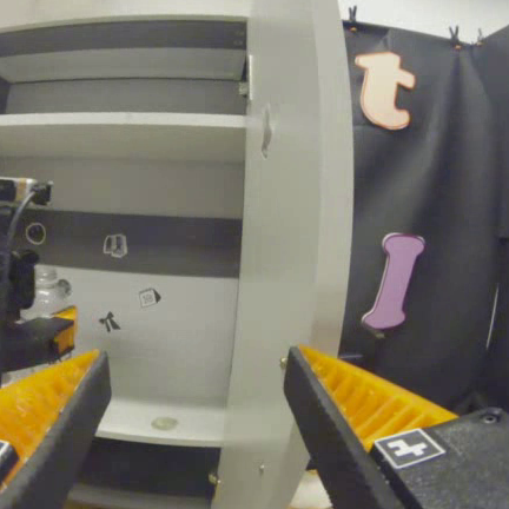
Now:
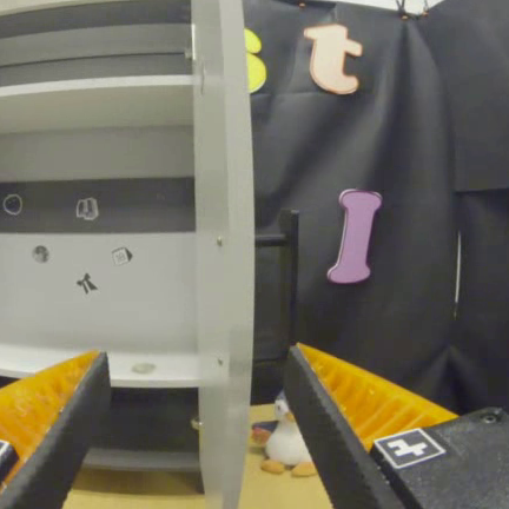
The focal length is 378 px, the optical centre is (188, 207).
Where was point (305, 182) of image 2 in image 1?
hidden
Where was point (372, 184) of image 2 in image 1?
[417, 227]
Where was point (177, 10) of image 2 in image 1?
[225, 33]
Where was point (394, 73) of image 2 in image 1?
[445, 108]
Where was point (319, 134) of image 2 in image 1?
[366, 172]
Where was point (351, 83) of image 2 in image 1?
[402, 117]
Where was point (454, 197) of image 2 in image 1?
[497, 244]
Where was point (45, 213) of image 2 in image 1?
[70, 247]
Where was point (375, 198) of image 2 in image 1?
[418, 243]
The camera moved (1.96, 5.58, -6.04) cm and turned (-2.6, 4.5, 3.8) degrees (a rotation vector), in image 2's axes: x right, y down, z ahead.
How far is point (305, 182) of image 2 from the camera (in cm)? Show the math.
In image 1: hidden, so can't triangulate
Depth ≈ 104.1 cm
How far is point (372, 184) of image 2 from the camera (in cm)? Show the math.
In image 1: (417, 227)
Lens distortion: too large to triangulate
Depth ≈ 102.7 cm
